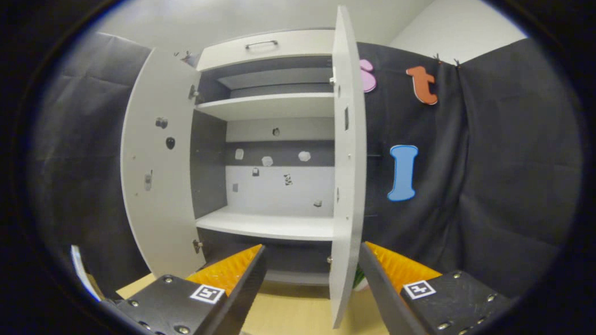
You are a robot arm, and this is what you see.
Depth comparison of pixel column 158, row 136 and pixel column 276, row 90: the farther is pixel column 276, row 90.
Pixel column 463, row 133 is at a depth of 71.5 cm.
The 3D distance between pixel column 330, row 124 and pixel column 349, row 55 comes to 53.0 cm.
